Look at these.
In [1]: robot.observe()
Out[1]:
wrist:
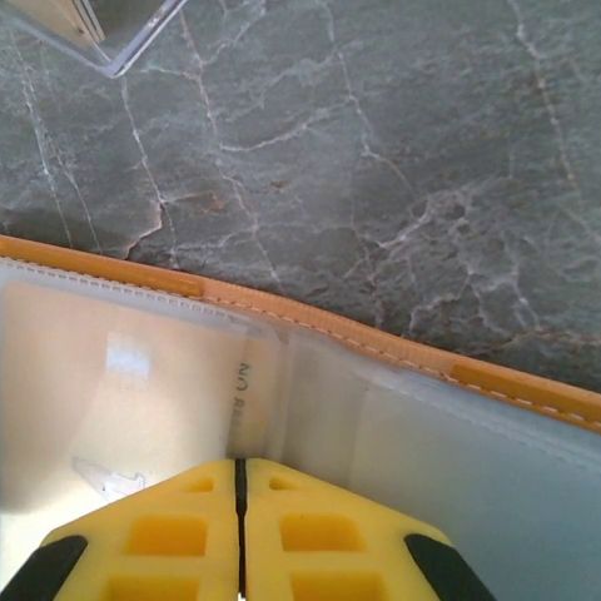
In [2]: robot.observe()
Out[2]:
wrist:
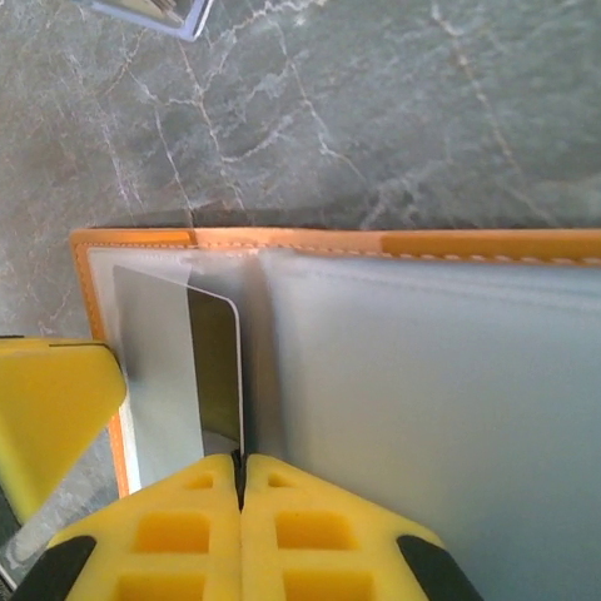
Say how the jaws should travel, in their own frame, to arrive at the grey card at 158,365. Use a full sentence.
To bring the fingertips to the grey card at 158,365, the gripper must move 2.2 centimetres to the left, 0.4 centimetres up and 3.3 centimetres forward.
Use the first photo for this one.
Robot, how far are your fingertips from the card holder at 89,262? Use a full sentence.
The card holder at 89,262 lies roughly 5.1 centimetres from the fingertips.
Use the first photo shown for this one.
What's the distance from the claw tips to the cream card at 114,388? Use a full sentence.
The gap from the gripper tips to the cream card at 114,388 is around 3.1 centimetres.
